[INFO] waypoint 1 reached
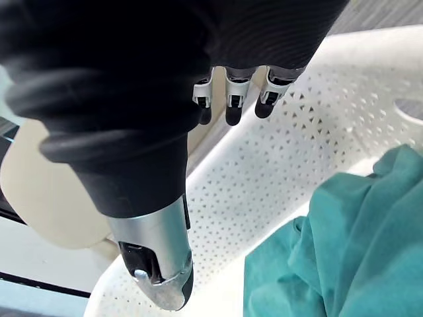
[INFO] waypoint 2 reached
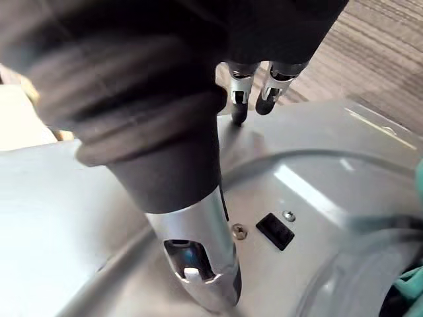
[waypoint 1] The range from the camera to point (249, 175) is 22 centimetres.
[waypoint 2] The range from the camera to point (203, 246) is 6 centimetres.
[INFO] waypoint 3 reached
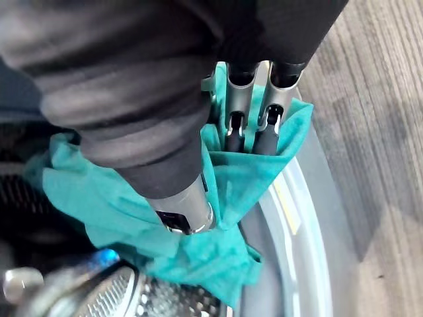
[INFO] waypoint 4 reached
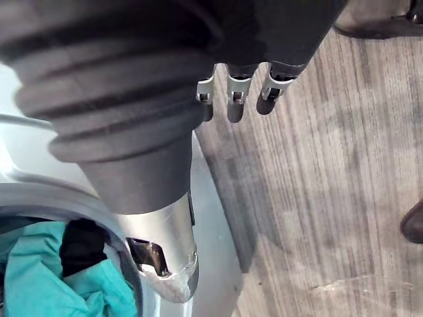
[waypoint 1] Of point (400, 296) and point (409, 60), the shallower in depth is point (400, 296).
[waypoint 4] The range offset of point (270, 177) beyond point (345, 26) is 13 centimetres.
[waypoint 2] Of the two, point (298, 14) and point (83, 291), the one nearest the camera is point (298, 14).
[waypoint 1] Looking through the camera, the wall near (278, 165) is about 22 centimetres away.
